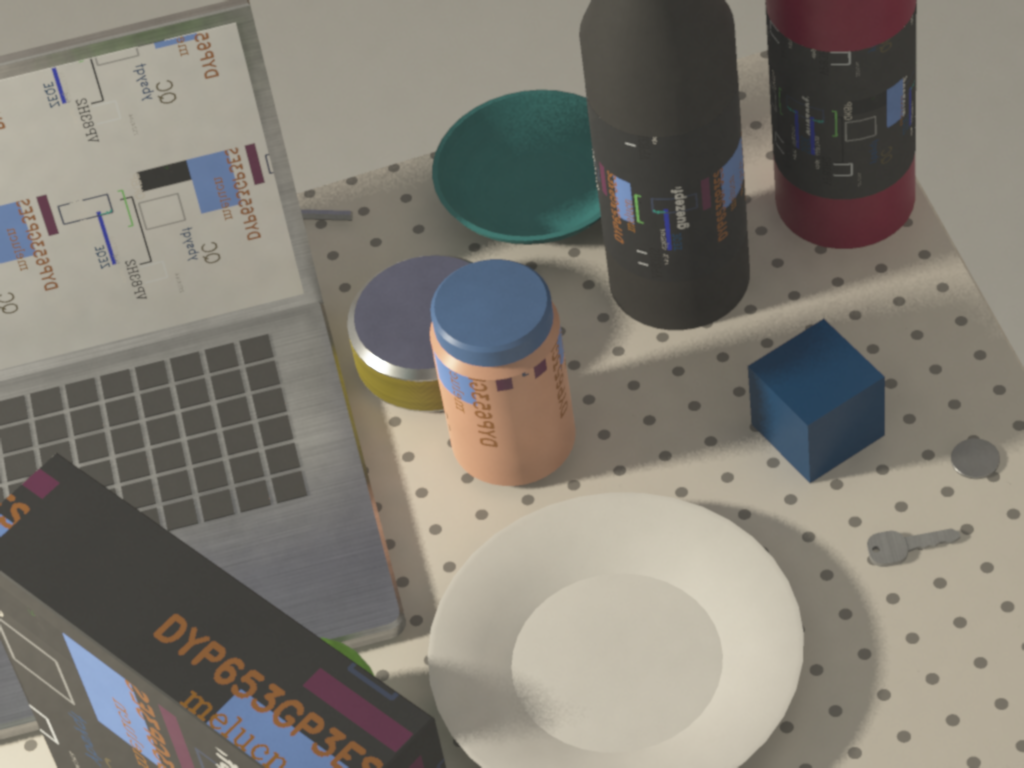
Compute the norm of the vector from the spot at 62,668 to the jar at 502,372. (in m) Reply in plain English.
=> The spot at 62,668 and the jar at 502,372 sit about 0.34 m from each other.
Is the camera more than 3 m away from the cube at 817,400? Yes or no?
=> No.
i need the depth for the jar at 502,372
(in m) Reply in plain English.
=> Relative to the camera, the jar at 502,372 sits at a depth of 1.41 m.
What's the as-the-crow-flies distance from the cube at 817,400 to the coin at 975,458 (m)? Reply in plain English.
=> The coin at 975,458 lies at a distance from the cube at 817,400 of about 0.09 m.
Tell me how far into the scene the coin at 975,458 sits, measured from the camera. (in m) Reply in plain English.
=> The coin at 975,458 has a depth from the camera of 1.46 m.
